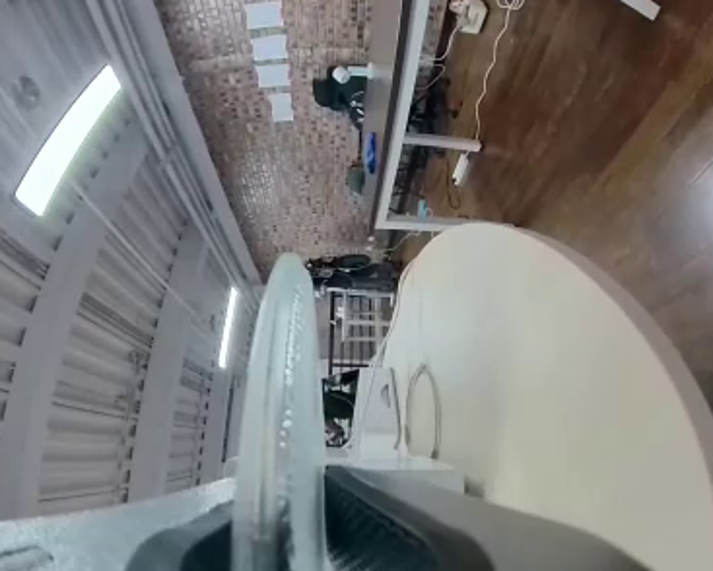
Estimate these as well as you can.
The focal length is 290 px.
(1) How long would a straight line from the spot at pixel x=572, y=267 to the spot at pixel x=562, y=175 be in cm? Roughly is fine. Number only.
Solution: 114
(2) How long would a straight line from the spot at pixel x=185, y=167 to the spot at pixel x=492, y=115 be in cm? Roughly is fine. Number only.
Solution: 283
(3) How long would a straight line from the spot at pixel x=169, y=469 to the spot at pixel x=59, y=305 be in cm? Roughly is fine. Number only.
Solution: 259
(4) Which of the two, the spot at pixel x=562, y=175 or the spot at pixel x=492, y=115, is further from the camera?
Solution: spot at pixel x=492, y=115
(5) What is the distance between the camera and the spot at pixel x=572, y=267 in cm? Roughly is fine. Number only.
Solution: 16
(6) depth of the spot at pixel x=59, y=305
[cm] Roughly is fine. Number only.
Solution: 127
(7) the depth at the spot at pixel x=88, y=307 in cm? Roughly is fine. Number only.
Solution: 177
